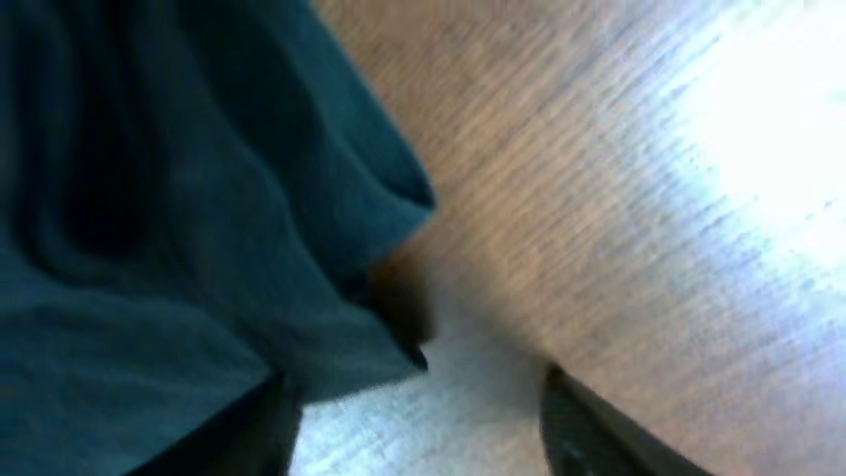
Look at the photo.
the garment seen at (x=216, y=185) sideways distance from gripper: 0.032 m to the left.
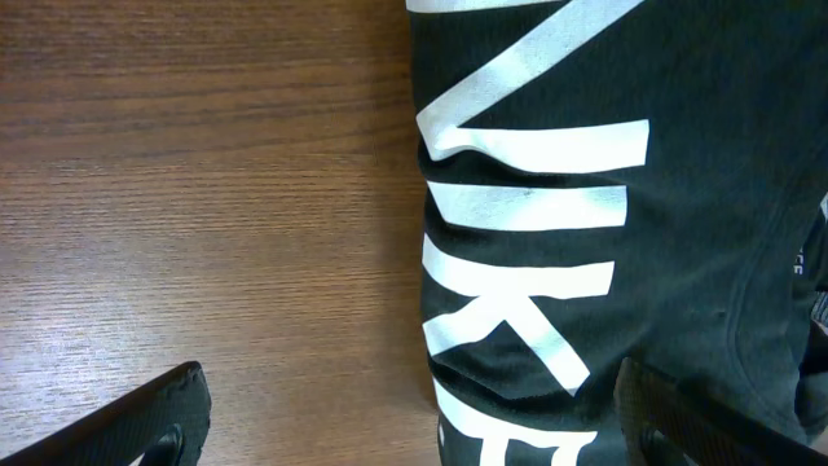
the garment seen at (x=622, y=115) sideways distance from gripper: 0.064 m to the right.
